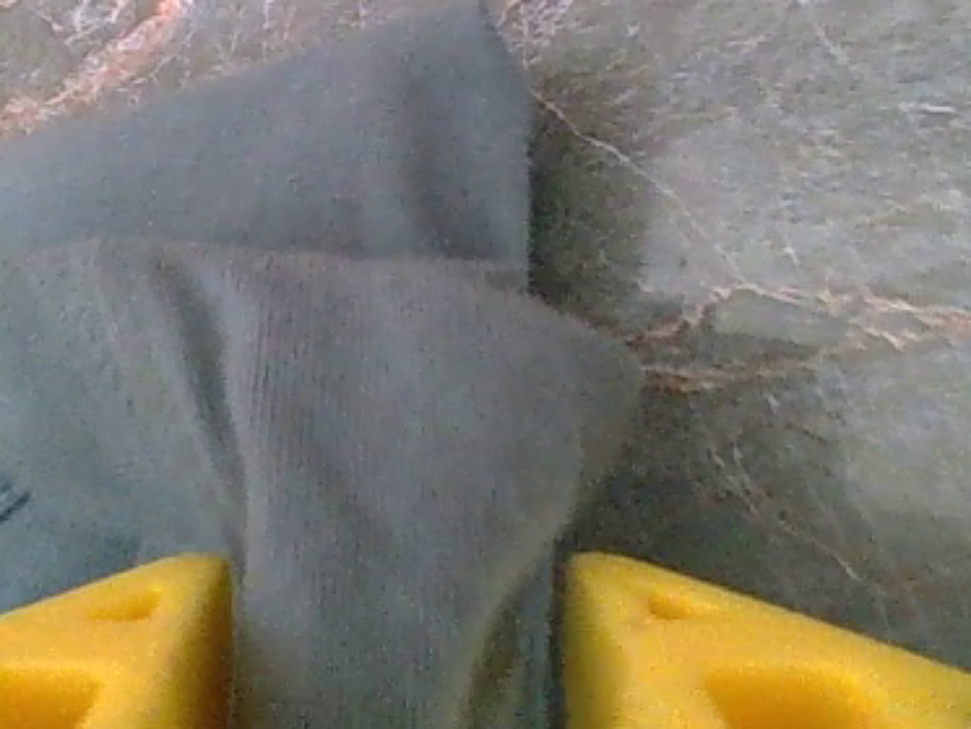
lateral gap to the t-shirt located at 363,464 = Left 3 millimeters.
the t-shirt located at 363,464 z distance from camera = 89 millimeters.
